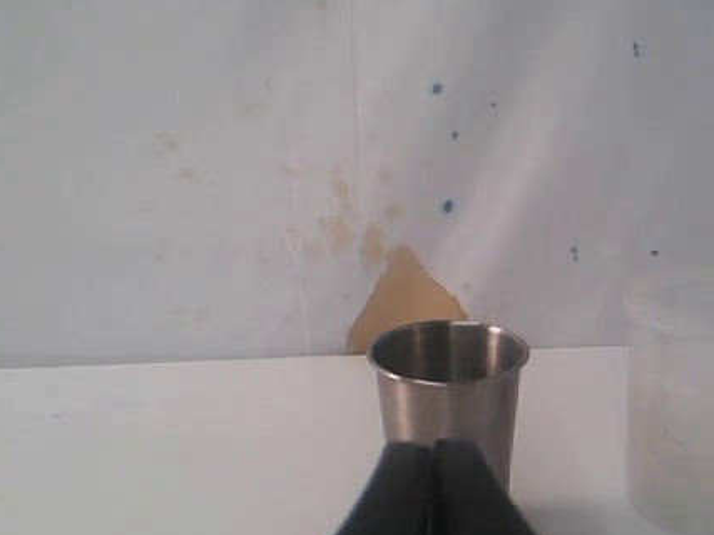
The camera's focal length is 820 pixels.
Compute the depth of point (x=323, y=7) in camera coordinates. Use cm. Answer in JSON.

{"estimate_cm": 66.1}

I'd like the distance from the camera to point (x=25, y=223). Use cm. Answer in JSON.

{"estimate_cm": 72.4}

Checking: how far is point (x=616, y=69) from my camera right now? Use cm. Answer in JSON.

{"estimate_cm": 66.5}

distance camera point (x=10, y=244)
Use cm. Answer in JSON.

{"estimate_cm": 73.0}

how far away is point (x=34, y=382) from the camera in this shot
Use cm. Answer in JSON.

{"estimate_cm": 71.4}

